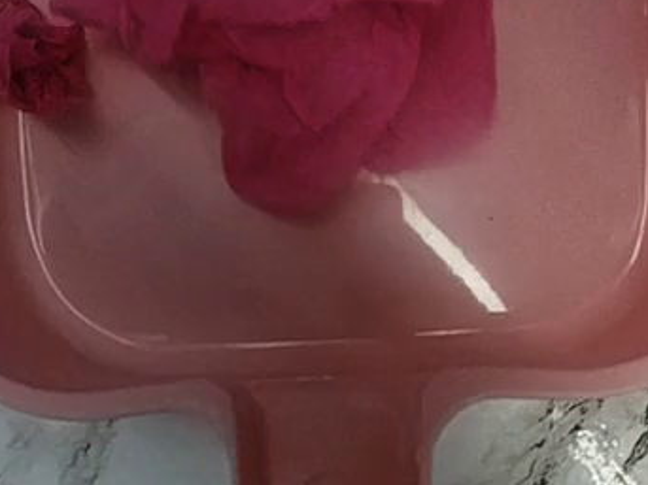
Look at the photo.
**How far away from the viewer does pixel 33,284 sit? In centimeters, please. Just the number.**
11.4

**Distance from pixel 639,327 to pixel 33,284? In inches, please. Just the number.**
4.3

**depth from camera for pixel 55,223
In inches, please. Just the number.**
4.6

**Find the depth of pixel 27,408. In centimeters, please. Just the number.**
8.1

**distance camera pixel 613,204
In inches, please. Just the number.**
4.4

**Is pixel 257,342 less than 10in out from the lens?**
Yes.

